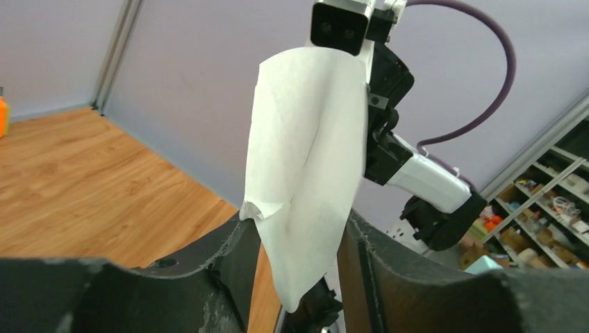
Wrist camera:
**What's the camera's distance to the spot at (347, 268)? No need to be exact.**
4 inches.

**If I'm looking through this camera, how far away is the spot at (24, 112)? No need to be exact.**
27 inches.

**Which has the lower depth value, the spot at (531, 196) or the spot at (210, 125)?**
The spot at (210, 125).

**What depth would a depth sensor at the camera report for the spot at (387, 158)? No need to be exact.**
15 inches.

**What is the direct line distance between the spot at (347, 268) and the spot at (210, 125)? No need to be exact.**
32 inches.

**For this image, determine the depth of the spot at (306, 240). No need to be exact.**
5 inches.

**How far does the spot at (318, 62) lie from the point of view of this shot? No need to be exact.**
5 inches.

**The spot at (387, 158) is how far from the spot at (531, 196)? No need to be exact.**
191 inches.

